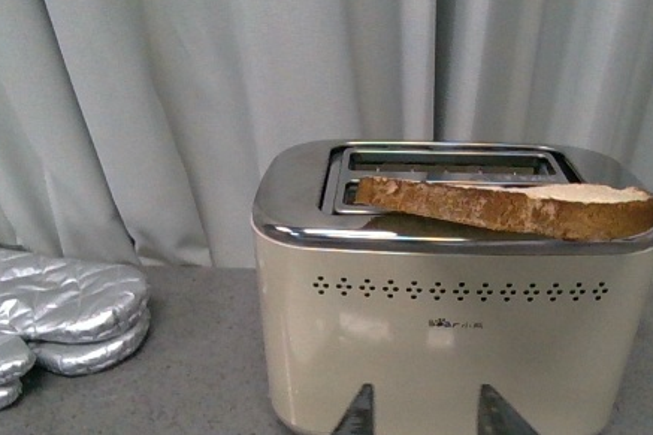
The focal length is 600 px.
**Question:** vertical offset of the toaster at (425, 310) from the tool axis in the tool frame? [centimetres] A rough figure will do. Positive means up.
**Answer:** -13

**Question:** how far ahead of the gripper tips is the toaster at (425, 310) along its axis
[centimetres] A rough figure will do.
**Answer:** 21

